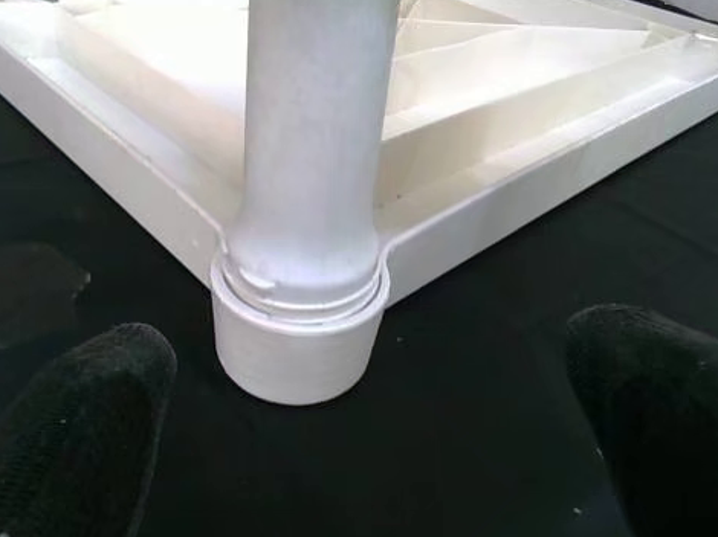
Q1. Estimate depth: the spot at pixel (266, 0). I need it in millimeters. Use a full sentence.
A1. Looking through the camera, the spot at pixel (266, 0) is about 129 mm away.

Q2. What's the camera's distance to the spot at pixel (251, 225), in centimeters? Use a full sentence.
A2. Along the camera's viewing axis, the spot at pixel (251, 225) is 16.1 cm out.

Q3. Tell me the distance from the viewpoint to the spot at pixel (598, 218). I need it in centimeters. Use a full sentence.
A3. In camera coordinates, the spot at pixel (598, 218) has a depth of 30.1 cm.

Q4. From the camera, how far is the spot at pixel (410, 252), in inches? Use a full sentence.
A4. Along the camera's viewing axis, the spot at pixel (410, 252) is 8.4 in out.

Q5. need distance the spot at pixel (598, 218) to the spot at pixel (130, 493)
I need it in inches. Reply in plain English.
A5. Straight-line distance, the spot at pixel (598, 218) to the spot at pixel (130, 493): 10.7 in.

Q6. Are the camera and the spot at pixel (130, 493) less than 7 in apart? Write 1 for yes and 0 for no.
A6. 1

